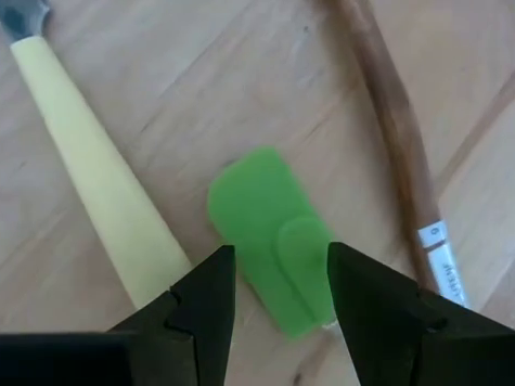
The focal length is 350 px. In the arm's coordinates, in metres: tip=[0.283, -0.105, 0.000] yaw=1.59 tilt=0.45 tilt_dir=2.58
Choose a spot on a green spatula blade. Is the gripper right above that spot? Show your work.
Green spatula blade: pixel (264, 229)
Where the gripper would land: (272, 253)
Error right in the picture: about -0.003 m
Error up in the picture: about 0.008 m
Picture right, in the arm's axes = (cos(yaw), sin(yaw)) = (cos(1.59), sin(1.59)) = (-0.019, 1.000)
Picture up, in the arm's axes = (-sin(yaw), cos(yaw)) = (-1.000, -0.019)
Move = error right * picture right + error up * picture up = -0.003 * (-0.019, 1.000) + 0.008 * (-1.000, -0.019) = (-0.008, -0.003) m
Target = tip + move = (0.283, -0.105) + (-0.008, -0.003) = (0.275, -0.108) m
Distance to move = sqrt((-0.008)^2 + (-0.003)^2) = 0.009 m
Lined up (within 0.02 m)? 0.009 < 0.02, so yes
